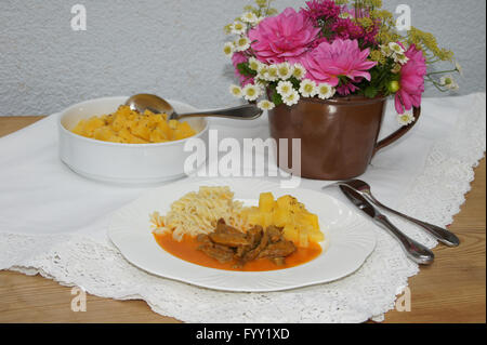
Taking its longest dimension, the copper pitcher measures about one hundred seventy millimetres.
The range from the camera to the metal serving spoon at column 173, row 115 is one thousand one hundred seventy millimetres.
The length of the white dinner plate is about two hundred sixty-eight millimetres.
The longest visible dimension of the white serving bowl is one hundred seventy-three millimetres.
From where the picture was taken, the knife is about nine hundred fifty-nine millimetres away.
